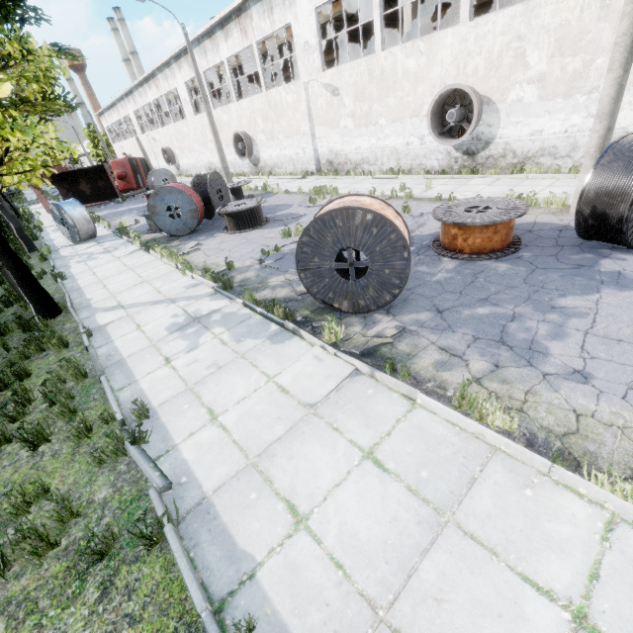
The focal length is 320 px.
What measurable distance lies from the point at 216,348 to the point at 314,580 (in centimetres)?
417

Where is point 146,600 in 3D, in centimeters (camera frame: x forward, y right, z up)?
(286, -153, -257)

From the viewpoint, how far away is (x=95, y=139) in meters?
65.1

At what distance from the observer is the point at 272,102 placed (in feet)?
70.6

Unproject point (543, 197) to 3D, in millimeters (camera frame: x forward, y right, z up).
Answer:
(9312, 6679, 3507)

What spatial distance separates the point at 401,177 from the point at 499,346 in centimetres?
1378

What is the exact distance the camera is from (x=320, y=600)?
8.70ft

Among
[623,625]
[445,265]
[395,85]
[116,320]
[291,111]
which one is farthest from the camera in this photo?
[291,111]

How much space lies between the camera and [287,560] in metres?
2.94

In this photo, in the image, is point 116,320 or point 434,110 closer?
point 116,320

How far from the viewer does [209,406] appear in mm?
4793

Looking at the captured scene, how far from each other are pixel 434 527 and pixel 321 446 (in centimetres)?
144

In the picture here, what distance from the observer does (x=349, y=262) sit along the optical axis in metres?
5.70

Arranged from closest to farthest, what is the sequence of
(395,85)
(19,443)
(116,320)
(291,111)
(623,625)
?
(623,625), (19,443), (116,320), (395,85), (291,111)

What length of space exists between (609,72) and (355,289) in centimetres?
758

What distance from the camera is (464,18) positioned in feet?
39.2

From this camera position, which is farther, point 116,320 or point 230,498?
point 116,320

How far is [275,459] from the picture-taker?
12.6 feet

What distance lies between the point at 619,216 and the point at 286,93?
20.4m

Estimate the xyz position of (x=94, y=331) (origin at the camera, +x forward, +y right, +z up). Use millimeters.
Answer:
(7574, -5314, -367)

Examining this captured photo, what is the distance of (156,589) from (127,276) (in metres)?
9.91

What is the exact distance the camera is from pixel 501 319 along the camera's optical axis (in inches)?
210

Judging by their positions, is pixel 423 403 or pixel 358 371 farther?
pixel 358 371
